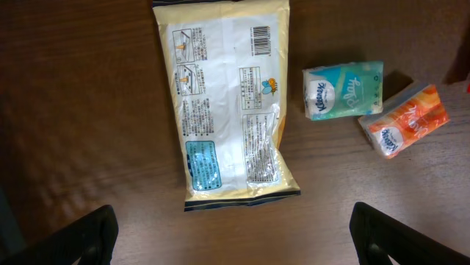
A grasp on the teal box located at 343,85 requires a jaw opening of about 5.1 cm.
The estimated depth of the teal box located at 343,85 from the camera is 23.7 cm.
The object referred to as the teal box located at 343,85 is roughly 7.7 cm long.
